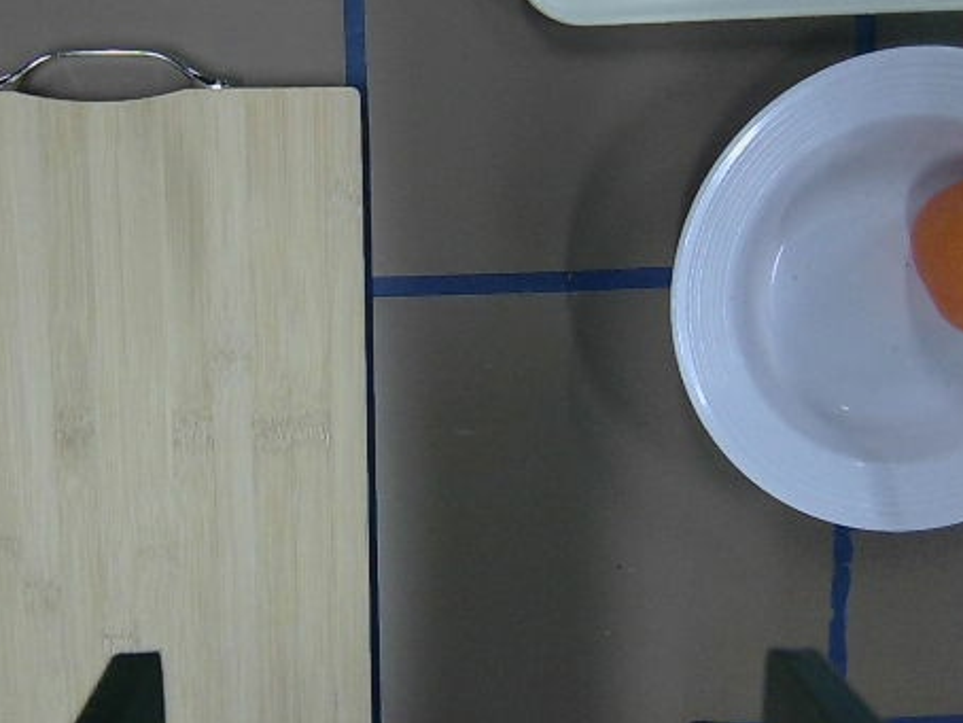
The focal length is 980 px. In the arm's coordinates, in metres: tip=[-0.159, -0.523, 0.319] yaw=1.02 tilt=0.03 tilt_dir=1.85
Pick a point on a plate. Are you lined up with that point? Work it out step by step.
Plate: at (862, 410)
Going straight down, the gripper lands at: (396, 381)
Offset right in the picture ≈ 0.226 m
Offset up in the picture ≈ -0.018 m
Picture right, in the arm's axes = (cos(yaw), sin(yaw)) = (cos(1.02), sin(1.02)) = (0.523, 0.852)
Picture up, in the arm's axes = (-sin(yaw), cos(yaw)) = (-0.852, 0.523)
Move = offset right · picture right + offset up · picture up = 0.226 · (0.523, 0.852) + (-0.018) · (-0.852, 0.523) = (0.134, 0.183) m
New position = tip + move = (-0.159, -0.523) + (0.134, 0.183) = (-0.025, -0.340) m
Distance to move = √(0.134² + 0.183²) = 0.227 m
Lined up (within 0.02 m)? 0.227 ≥ 0.02, so no
